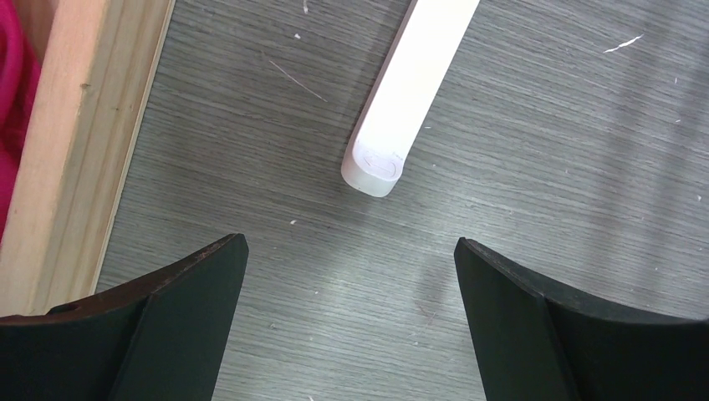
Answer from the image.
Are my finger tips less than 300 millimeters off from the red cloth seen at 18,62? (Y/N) Y
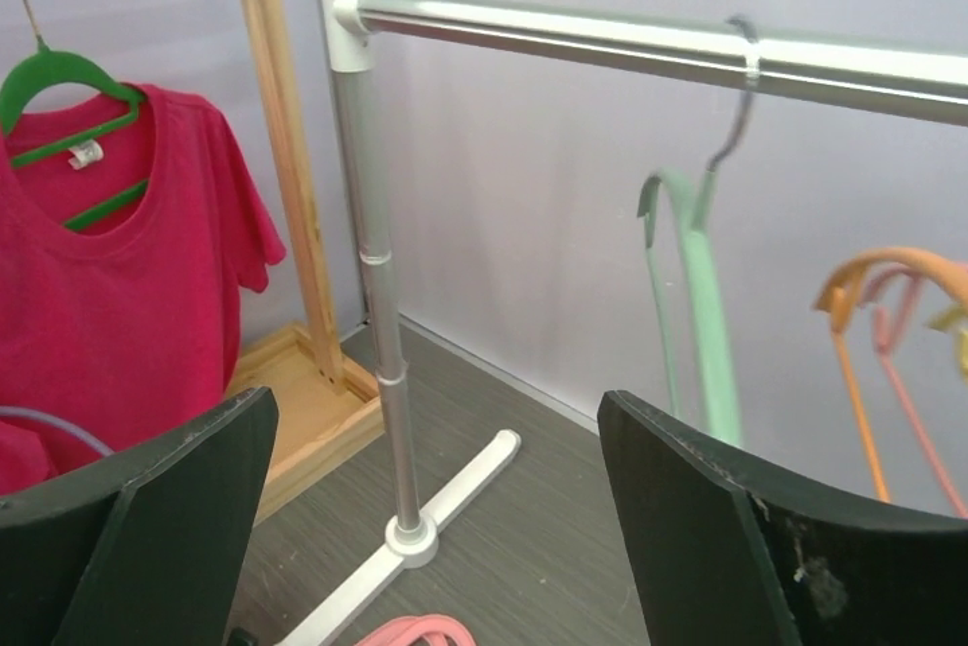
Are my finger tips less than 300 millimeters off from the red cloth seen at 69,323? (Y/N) N
